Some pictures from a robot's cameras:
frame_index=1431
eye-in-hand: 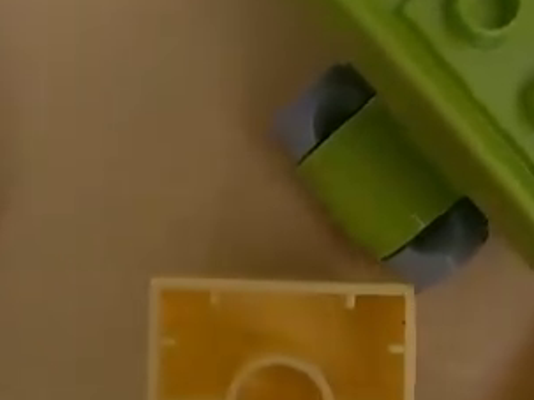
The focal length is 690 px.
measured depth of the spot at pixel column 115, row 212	4.4 inches
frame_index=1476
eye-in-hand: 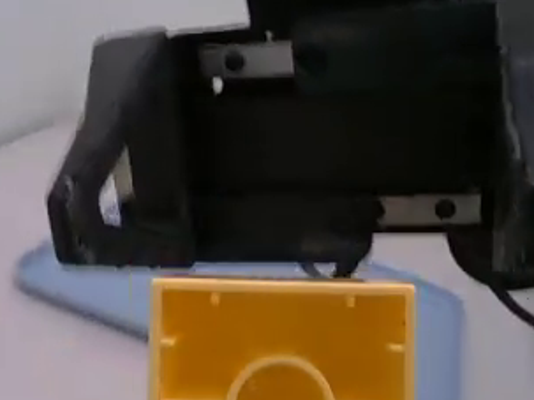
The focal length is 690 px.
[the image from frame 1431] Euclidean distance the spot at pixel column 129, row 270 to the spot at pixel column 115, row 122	1.0 inches
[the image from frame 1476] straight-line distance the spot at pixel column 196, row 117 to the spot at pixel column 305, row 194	1.6 inches
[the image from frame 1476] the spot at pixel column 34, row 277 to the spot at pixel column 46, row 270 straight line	0.7 inches
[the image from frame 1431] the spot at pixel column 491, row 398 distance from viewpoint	4.2 inches
